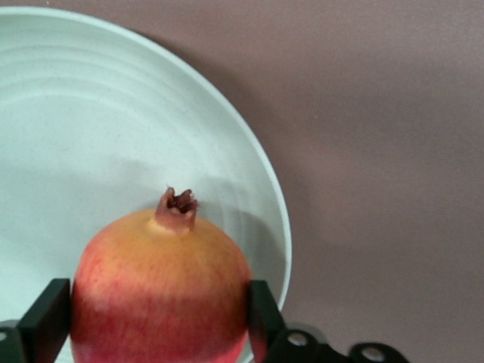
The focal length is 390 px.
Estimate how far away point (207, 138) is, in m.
0.174
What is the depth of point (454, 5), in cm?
15.5
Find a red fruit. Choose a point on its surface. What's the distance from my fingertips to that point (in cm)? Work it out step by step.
Where the fingertips would meet: pixel (162, 295), depth ≈ 16.4 cm
Red fruit: pixel (161, 283), depth ≈ 12.7 cm
Forward = object depth − fingertip depth = 12.7 − 16.4 = -3.7 cm
Right of the fingertips ≈ 0.2 cm
Down from the fingertips ≈ -1.7 cm
Distance = √(forward² + right² + down²) = √((-3.7)² + 0.2² + (-1.7)²) = 4.1 cm
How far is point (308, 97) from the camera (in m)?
0.173
